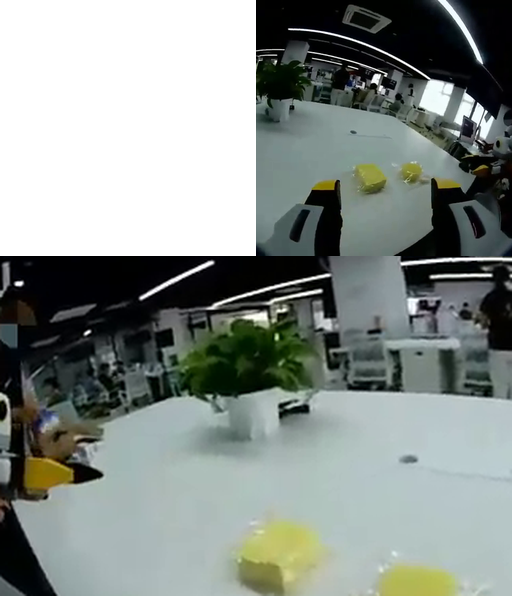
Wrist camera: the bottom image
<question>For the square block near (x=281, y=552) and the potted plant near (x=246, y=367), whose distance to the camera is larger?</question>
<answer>The potted plant.</answer>
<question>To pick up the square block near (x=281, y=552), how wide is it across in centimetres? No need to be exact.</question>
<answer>Roughly 9 centimetres.</answer>
